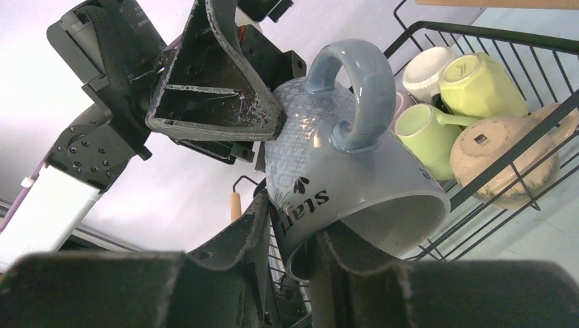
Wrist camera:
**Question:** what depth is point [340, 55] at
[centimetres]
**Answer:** 10

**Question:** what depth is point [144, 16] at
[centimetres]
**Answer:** 23

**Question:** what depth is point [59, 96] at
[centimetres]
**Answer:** 56

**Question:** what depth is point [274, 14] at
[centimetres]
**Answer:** 24

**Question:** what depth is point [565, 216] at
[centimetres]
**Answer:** 33

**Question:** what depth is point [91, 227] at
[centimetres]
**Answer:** 69

